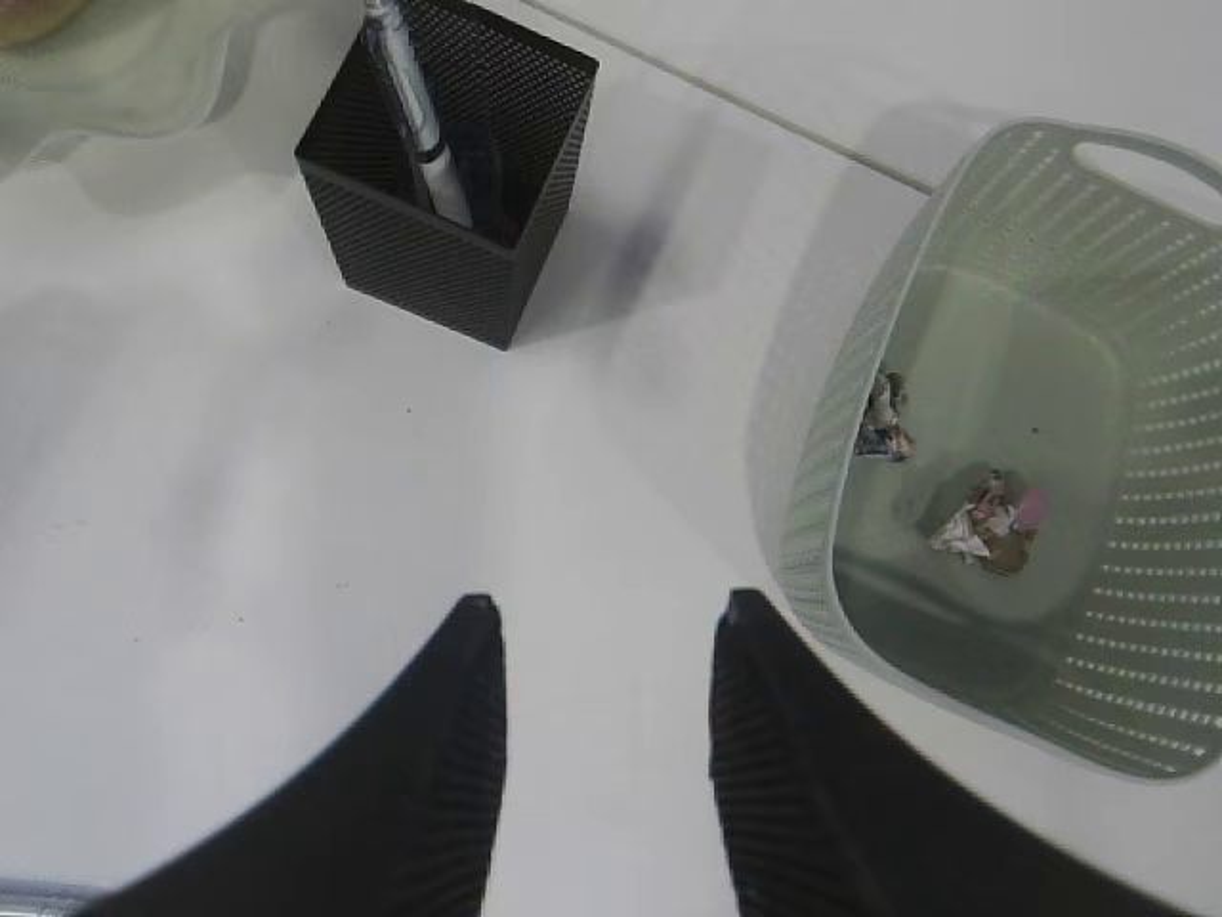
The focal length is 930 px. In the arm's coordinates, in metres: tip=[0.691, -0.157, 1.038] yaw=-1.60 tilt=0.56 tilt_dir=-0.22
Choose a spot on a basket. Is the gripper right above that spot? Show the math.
Basket: at (1045, 300)
Going straight down, the gripper lands at: (519, 563)
Gap right in the image ≈ 0.232 m
Gap up in the image ≈ 0.113 m
Image right, in the arm's axes = (cos(yaw), sin(yaw)) = (cos(-1.60), sin(-1.60)) = (-0.029, -1.000)
Image up, in the arm's axes = (-sin(yaw), cos(yaw)) = (1.000, -0.029)
Move = gap right · image right + gap up · image up = 0.232 · (-0.029, -1.000) + 0.113 · (1.000, -0.029) = (0.106, -0.235) m
Goal = tip + move = (0.691, -0.157) + (0.106, -0.235) = (0.797, -0.392) m
Length of the move = √(0.106² + (-0.235)²) = 0.258 m
Lined up (within 0.02 m)? 0.258 ≥ 0.02, so no
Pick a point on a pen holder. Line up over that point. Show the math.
Pen holder: at (503, 77)
Going straight down, the gripper lands at: (519, 563)
Gap right in the image ≈ -0.009 m
Gap up in the image ≈ 0.167 m
Image right, in the arm's axes = (cos(yaw), sin(yaw)) = (cos(-1.60), sin(-1.60)) = (-0.029, -1.000)
Image up, in the arm's axes = (-sin(yaw), cos(yaw)) = (1.000, -0.029)
Move = gap right · image right + gap up · image up = -0.009 · (-0.029, -1.000) + 0.167 · (1.000, -0.029) = (0.167, 0.004) m
Goal = tip + move = (0.691, -0.157) + (0.167, 0.004) = (0.858, -0.153) m
Length of the move = √(0.167² + 0.004²) = 0.167 m
Already lined up (within 0.02 m)? 0.167 ≥ 0.02, so no
